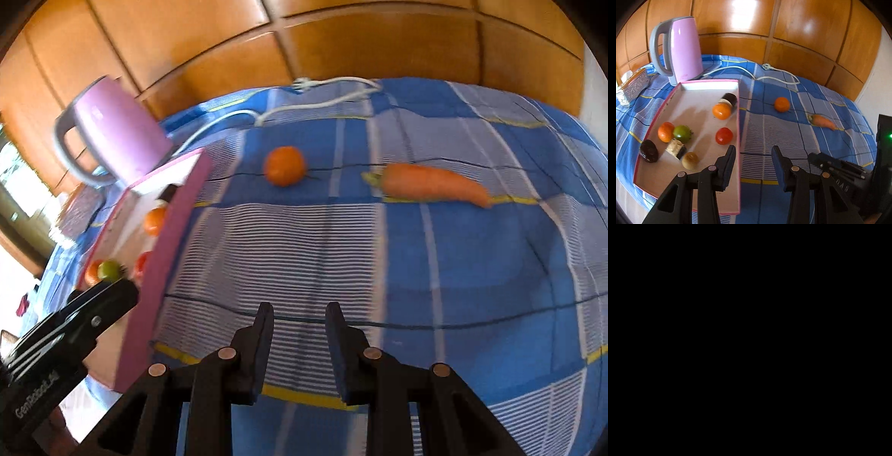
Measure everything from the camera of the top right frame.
The pink kettle at (684, 49) sits 0.216 m from the camera.
The red tomato at (724, 135) has a width of 0.028 m.
Along the camera's viewing axis, the green fruit at (682, 133) is 0.148 m out.
In this image, the depth of the blue checked cloth at (766, 131) is roughly 0.218 m.
Relative to the camera, the red tomato at (724, 135) sits at a depth of 0.165 m.
